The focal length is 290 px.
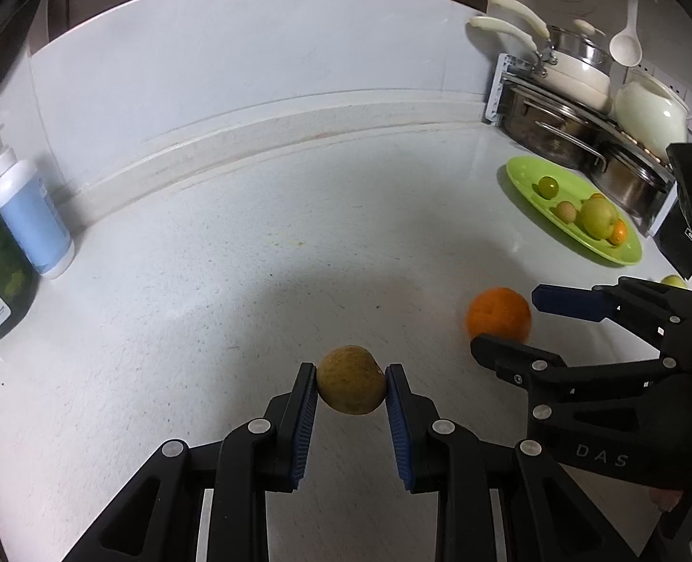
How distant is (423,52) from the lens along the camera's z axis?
356 mm

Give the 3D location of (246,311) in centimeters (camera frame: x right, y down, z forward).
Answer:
(-6.5, 2.0, 18.4)

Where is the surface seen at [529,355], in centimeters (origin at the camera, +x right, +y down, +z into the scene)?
(8.2, 3.2, 10.9)

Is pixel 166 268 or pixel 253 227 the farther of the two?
pixel 253 227

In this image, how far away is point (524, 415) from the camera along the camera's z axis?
0.138m

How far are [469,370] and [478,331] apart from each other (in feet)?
0.084

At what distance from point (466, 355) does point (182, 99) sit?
381 mm

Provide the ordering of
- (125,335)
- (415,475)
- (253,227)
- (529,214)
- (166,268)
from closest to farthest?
(415,475)
(125,335)
(166,268)
(253,227)
(529,214)

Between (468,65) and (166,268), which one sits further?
(468,65)

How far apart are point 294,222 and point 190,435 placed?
0.603 feet

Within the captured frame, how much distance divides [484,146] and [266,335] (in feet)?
1.444

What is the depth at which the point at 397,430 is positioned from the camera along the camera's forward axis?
0.267 ft

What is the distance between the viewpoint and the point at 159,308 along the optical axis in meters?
0.184

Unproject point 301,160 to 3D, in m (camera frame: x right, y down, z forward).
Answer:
(-0.053, -0.143, 0.326)

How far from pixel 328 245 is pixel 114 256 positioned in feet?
0.703

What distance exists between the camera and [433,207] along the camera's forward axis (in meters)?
0.269

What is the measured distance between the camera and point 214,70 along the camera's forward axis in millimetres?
251

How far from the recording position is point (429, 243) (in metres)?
0.233

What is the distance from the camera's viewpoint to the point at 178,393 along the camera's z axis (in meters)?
0.144

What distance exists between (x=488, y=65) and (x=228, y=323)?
0.637 m

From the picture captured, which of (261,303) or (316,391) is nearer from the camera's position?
(316,391)

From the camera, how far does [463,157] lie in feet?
1.178

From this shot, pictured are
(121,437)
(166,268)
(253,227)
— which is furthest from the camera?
(253,227)
